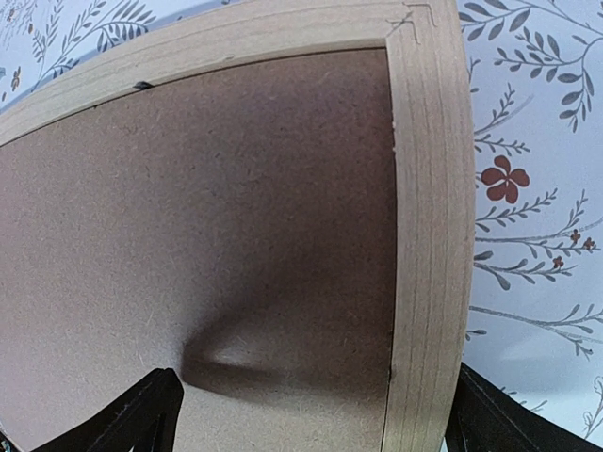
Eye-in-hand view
Operator: how far left right up down to get on the brown rectangular backing board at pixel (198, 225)
(in centimetres) Format: JSON Use signs: + is right and down.
Robot: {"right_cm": -3.6, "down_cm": -4.3}
Operator: What distance lies between the wood strip at pixel (428, 71) and the tips of the gripper (centimetres)? Format: JSON
Robot: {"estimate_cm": 10.1}
